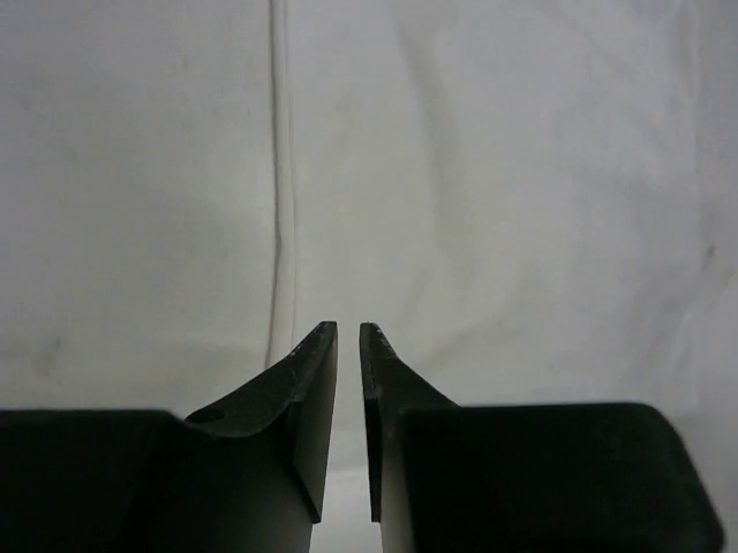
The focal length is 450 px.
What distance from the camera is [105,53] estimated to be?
0.637 ft

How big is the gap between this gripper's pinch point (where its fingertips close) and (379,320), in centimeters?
9.7

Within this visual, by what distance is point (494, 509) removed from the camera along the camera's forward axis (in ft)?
0.097

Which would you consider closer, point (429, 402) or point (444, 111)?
point (429, 402)

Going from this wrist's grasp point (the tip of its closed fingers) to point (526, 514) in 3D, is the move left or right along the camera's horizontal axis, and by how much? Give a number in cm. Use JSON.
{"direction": "right", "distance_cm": 1.6}

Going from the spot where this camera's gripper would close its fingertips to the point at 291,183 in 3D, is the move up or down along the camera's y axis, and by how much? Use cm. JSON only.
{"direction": "up", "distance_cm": 6.7}

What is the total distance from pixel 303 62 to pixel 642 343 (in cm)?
30.2

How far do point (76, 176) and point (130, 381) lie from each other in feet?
0.301

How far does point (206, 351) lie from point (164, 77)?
12.7cm

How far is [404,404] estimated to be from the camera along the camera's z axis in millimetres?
81

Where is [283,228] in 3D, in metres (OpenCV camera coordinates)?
(-0.039, -0.027, 0.224)

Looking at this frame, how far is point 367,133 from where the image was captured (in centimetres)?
24.2

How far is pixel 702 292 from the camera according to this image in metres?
0.357

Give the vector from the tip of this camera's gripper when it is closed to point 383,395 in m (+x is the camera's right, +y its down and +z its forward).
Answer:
(0.009, 0.005, -0.064)

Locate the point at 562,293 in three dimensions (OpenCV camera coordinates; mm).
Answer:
(134, 7, 297)

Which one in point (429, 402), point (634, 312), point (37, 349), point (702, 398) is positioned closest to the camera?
point (429, 402)

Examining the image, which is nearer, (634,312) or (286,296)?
(286,296)

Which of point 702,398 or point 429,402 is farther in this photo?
point 702,398

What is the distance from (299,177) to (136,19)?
9.9cm

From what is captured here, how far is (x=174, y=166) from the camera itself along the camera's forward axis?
0.205 metres

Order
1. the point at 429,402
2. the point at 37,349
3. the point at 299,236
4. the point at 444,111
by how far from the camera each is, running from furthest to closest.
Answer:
the point at 444,111, the point at 299,236, the point at 37,349, the point at 429,402

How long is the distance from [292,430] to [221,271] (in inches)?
6.09

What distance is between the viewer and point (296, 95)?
0.746ft

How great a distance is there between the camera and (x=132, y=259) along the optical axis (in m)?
0.198

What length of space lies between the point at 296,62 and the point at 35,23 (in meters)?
0.111

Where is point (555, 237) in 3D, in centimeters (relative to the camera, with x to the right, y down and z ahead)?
(12.8, -3.0, 29.5)

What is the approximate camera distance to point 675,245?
34.3 centimetres
